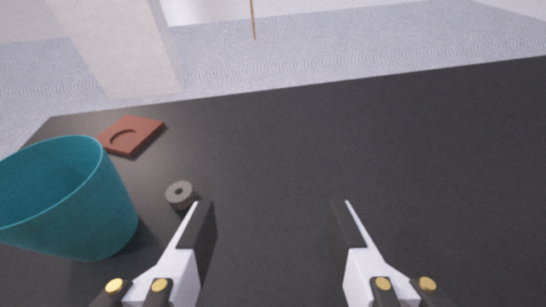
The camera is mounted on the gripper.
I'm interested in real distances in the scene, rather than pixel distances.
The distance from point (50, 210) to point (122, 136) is 24 centimetres.
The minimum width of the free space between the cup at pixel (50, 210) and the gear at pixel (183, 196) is 3 centimetres.
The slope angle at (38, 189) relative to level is 81°.
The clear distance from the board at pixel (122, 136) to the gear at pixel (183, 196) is 11 centimetres.
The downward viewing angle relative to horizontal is 45°.
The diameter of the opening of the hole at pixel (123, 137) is 4 centimetres.
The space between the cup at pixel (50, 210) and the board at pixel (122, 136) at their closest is 8 centimetres.
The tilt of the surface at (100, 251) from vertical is 12°.
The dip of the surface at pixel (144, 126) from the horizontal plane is 0°.
